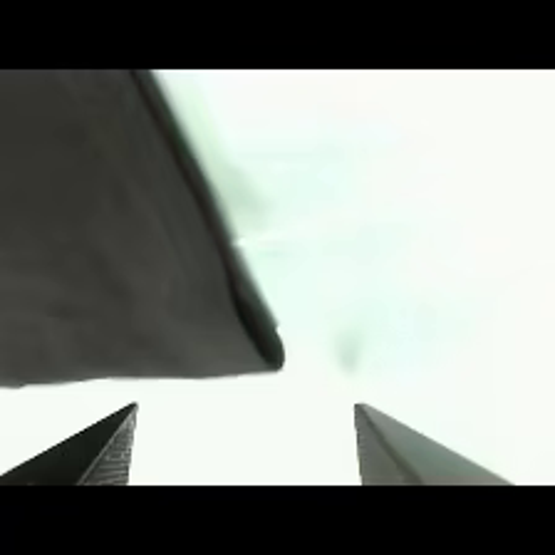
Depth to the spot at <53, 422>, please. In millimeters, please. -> roughly 320 mm
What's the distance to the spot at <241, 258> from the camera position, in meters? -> roughly 0.18 m
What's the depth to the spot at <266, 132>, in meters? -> roughly 0.15 m
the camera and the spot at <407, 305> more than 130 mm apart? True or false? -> true
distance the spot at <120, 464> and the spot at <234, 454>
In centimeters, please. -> roughly 10 cm
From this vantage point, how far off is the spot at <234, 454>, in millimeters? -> roughly 266 mm
